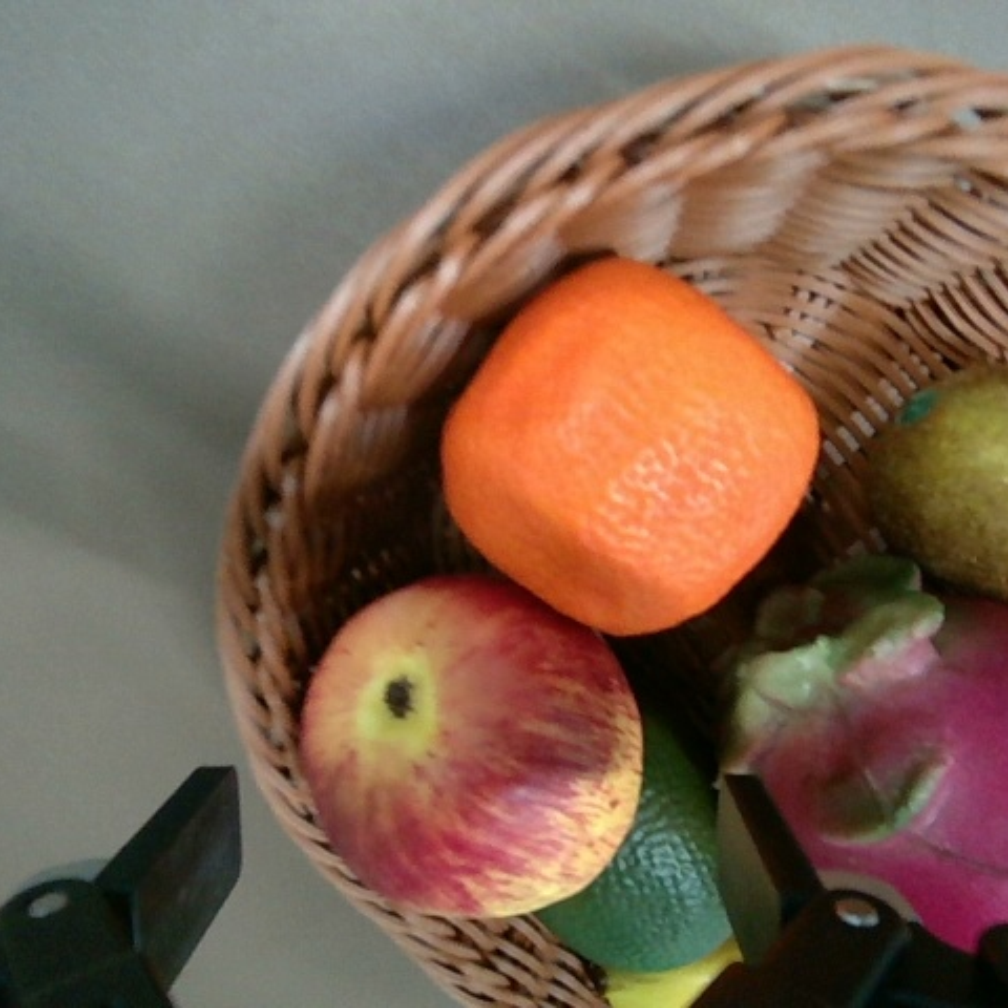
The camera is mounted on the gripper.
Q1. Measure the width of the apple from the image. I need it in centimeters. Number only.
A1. 7

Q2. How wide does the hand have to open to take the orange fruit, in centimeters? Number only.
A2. 7

